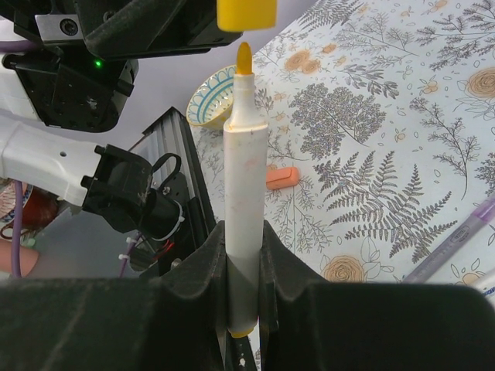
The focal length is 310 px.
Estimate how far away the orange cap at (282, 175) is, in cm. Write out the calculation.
Physical size ≈ 2.3 cm
Opposite edges: (281, 168), (284, 187)
Size in pixels = √((284 − 281)² + (187 − 168)²) = 19 px
Depth = focal length × physical size ÷ size in pixels = 310 × 2.3 ÷ 19 = 37.5 cm
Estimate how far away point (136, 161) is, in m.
0.381
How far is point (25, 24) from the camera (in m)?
0.189
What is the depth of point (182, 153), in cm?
56.3
